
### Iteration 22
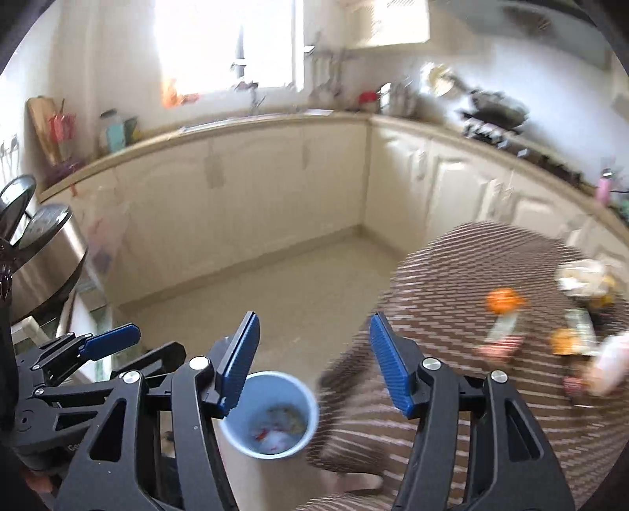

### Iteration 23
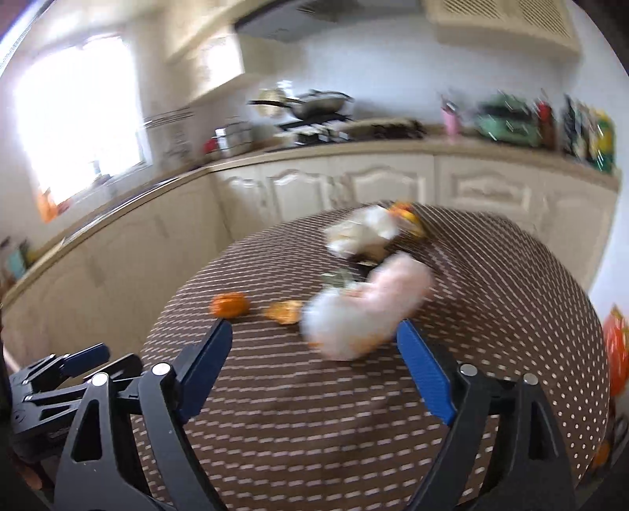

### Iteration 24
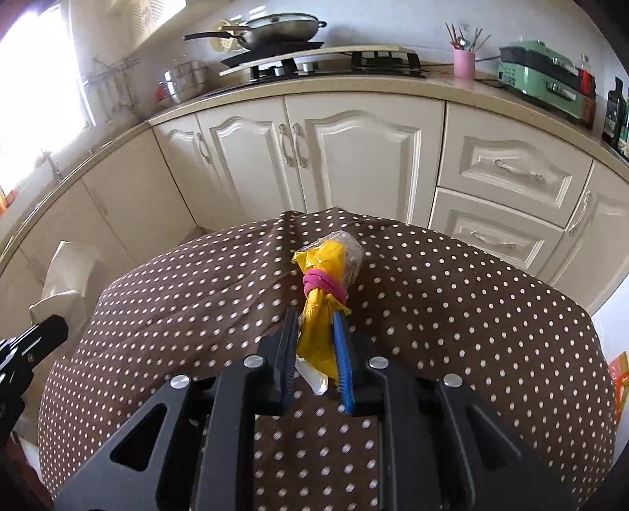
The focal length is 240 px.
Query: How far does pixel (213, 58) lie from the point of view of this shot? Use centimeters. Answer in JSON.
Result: {"estimate_cm": 97.4}
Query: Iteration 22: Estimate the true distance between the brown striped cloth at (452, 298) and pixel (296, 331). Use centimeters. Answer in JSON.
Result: {"estimate_cm": 87.3}
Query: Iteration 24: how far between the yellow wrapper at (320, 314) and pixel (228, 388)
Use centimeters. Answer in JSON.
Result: {"estimate_cm": 6.4}
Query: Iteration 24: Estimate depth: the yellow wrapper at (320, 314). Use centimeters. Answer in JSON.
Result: {"estimate_cm": 11.8}
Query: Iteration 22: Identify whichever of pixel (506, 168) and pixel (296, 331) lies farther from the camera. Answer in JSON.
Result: {"estimate": "pixel (296, 331)"}
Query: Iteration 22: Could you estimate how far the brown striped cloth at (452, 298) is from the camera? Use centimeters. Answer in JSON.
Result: {"estimate_cm": 21.0}
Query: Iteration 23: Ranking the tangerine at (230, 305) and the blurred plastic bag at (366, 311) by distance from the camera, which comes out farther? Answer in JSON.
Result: {"estimate": "tangerine"}
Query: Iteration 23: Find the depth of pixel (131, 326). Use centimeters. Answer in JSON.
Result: {"estimate_cm": 97.1}
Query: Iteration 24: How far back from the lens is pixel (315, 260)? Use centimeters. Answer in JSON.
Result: {"estimate_cm": 13.6}
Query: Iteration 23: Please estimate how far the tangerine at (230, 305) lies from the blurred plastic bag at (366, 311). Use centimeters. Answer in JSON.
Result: {"estimate_cm": 15.6}
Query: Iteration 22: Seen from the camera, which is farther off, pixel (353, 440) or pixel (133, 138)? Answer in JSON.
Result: {"estimate": "pixel (133, 138)"}
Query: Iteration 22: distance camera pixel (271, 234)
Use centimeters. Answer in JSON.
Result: {"estimate_cm": 126.2}
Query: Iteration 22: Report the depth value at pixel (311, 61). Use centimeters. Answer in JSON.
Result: {"estimate_cm": 130.7}
